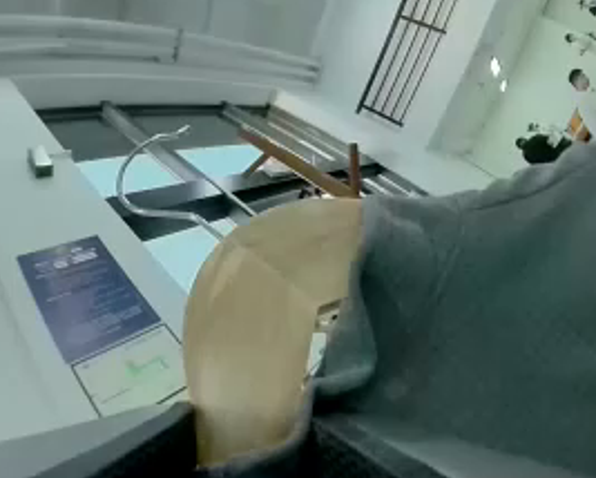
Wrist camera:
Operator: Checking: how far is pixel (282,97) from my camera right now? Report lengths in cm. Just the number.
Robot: 410.4
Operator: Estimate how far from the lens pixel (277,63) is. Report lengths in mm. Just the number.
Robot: 3927
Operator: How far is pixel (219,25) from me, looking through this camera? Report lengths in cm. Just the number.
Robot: 347.4
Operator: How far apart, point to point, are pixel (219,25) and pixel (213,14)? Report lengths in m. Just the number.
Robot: 0.154
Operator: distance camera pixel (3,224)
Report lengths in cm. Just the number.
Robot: 88.7
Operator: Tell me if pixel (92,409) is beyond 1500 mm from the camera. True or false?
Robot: False.
